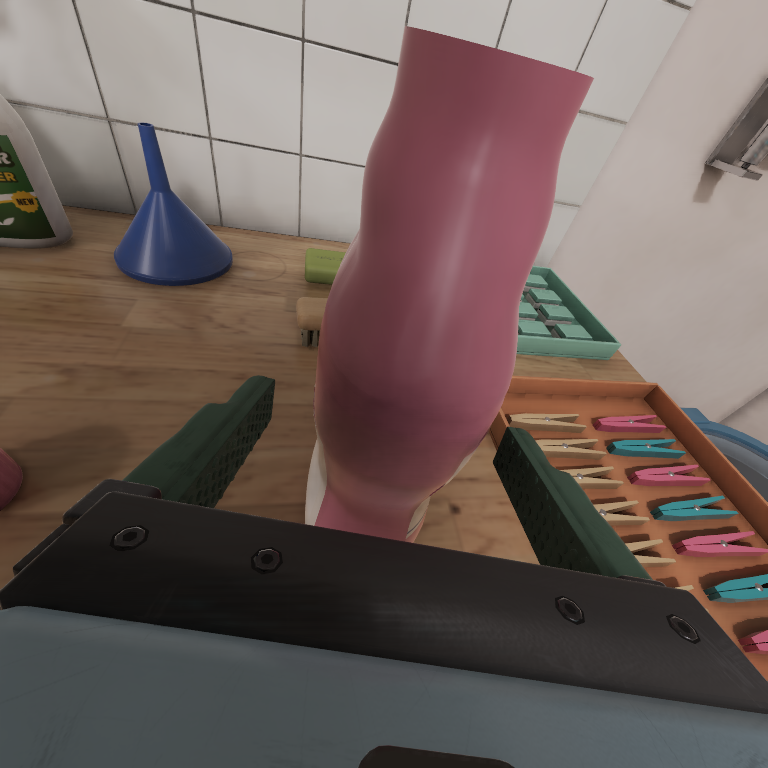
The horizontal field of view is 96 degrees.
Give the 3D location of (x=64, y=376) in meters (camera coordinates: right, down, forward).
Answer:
(-0.236, -0.006, 0.255)

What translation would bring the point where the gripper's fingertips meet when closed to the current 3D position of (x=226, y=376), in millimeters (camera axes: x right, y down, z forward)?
(-132, -23, 133)

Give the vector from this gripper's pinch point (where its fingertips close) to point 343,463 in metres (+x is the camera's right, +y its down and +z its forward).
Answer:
(-0.015, 0.008, -0.043)

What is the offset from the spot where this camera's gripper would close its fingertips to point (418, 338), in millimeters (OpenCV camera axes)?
(6, -28, -70)

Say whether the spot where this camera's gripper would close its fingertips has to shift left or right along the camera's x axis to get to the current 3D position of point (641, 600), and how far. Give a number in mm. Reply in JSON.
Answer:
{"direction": "right", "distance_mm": 44}

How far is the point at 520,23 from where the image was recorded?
0.357 meters

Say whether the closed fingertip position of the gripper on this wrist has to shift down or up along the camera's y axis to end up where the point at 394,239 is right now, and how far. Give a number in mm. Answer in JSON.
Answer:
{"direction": "up", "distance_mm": 50}

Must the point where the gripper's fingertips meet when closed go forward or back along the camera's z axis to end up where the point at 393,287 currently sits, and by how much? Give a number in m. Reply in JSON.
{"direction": "back", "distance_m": 0.070}

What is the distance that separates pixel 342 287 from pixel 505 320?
0.045 metres

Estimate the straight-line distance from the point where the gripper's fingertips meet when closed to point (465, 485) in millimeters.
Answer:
133

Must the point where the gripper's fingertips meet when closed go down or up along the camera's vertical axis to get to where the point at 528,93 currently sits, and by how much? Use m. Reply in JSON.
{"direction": "up", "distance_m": 0.073}

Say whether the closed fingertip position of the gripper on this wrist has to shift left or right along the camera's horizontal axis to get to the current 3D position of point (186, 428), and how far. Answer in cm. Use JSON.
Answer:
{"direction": "left", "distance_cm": 6.0}

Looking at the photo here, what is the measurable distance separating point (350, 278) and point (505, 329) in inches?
1.69

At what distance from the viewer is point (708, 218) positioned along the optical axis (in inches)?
21.70

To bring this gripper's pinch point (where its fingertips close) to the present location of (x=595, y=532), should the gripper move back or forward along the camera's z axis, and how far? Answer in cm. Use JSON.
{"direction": "back", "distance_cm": 5.5}

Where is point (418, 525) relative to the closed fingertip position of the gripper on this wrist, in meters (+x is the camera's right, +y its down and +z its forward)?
(0.014, 0.048, 0.008)

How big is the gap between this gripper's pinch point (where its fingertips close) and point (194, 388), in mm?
192

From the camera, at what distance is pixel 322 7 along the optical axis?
0.331 meters

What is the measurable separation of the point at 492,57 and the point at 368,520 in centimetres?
14.3

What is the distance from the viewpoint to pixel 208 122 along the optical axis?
38.5 cm
